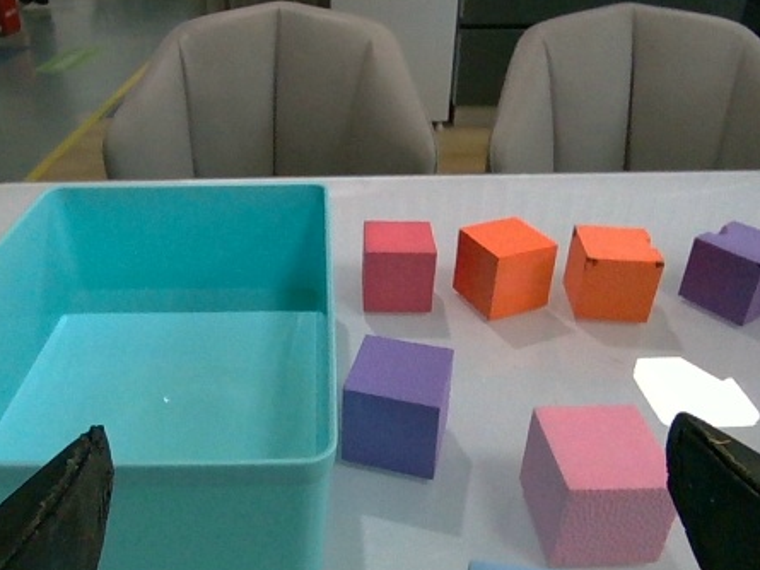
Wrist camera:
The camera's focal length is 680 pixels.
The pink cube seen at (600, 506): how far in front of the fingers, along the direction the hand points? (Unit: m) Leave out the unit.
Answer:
0.157
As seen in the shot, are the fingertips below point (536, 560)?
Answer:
no
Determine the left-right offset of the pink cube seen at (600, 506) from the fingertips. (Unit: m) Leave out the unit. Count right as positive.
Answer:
0.136
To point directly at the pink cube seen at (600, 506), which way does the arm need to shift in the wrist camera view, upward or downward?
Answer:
down
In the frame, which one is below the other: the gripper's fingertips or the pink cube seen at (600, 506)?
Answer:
the pink cube seen at (600, 506)
